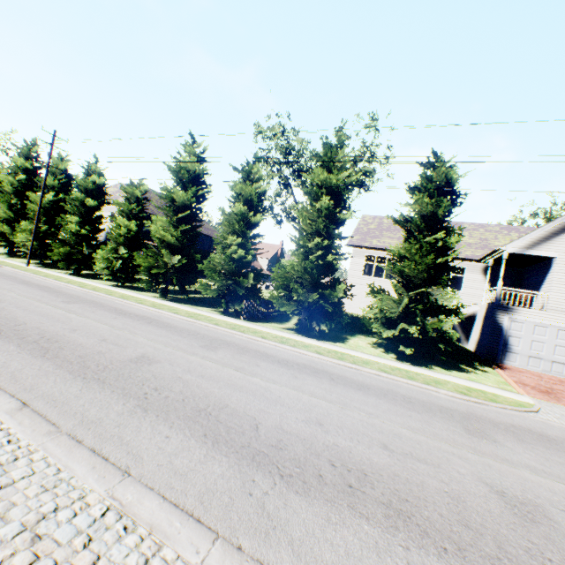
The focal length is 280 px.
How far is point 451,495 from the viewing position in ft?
13.9

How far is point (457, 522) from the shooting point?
3699 mm

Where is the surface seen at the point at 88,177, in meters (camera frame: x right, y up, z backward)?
(-17.19, 9.36, -25.06)

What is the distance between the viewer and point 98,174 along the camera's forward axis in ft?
83.9

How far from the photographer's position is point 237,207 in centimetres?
1805

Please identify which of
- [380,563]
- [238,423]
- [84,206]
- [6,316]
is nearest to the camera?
[380,563]

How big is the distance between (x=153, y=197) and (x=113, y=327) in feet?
114

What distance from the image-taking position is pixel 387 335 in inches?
550

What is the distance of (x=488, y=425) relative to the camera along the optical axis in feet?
24.7

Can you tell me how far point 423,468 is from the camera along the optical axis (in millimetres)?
4809

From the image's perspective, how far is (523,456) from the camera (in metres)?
6.01

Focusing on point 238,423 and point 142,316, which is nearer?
point 238,423

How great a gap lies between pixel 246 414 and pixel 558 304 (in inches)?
773

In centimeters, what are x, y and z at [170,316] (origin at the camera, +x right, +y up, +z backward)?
(-572, -174, -1447)

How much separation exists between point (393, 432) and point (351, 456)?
173 cm

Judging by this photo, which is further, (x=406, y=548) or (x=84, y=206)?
(x=84, y=206)

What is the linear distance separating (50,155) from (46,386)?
91.4ft

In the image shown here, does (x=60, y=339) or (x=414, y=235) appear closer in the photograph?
(x=60, y=339)

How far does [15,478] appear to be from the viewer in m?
3.03

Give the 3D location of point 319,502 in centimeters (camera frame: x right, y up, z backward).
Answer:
(46, -276, -354)

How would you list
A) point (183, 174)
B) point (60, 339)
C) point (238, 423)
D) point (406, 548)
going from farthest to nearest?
point (183, 174) > point (60, 339) > point (238, 423) > point (406, 548)

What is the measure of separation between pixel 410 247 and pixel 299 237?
5.92 metres

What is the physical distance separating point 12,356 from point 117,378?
234cm
